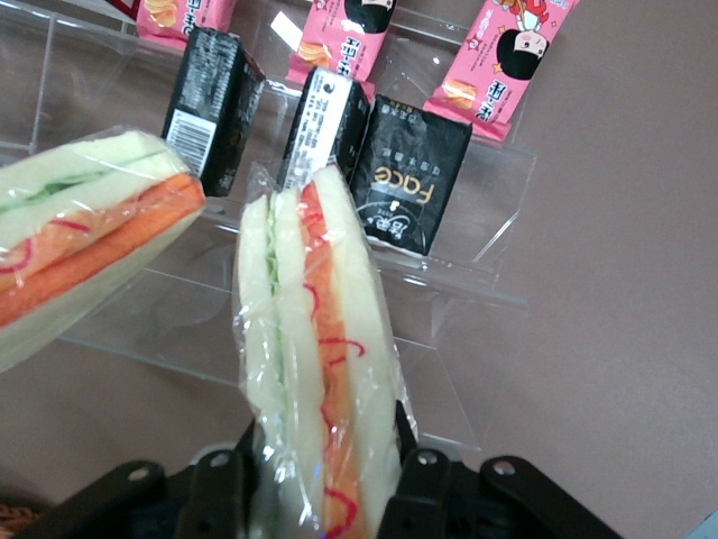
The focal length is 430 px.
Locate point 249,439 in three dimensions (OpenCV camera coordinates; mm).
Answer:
(-32, 48, 122)

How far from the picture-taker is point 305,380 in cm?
13.2

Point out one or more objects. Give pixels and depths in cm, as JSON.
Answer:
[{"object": "sandwich", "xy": [320, 383], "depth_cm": 13.1}]

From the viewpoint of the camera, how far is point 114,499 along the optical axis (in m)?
0.09

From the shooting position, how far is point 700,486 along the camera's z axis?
0.37 meters

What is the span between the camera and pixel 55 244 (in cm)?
14.8

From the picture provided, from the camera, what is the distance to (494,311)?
354mm

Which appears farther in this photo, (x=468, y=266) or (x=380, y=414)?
(x=468, y=266)

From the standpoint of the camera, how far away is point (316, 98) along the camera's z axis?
7.70 inches

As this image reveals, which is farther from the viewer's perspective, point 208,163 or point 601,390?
point 601,390

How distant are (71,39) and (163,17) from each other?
110 mm

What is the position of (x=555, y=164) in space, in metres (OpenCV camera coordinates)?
(0.151, -0.083, 0.339)

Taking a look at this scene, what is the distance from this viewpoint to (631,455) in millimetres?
369

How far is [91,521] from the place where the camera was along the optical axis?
0.09 m

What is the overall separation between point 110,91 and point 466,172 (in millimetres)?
283

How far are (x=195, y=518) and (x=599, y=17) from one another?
0.40 m

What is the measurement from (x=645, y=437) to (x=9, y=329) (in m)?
0.44

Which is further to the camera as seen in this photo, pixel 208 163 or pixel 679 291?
pixel 679 291
